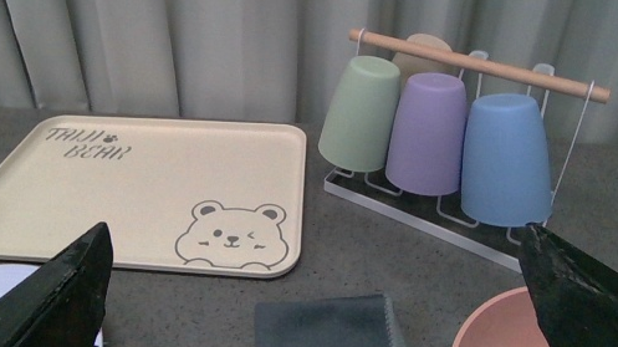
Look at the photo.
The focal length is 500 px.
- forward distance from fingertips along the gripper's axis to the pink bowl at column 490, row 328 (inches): 5.6
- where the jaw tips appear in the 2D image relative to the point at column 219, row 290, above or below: above
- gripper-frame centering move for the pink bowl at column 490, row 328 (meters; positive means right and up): (0.144, -0.217)
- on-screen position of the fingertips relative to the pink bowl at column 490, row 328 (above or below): above
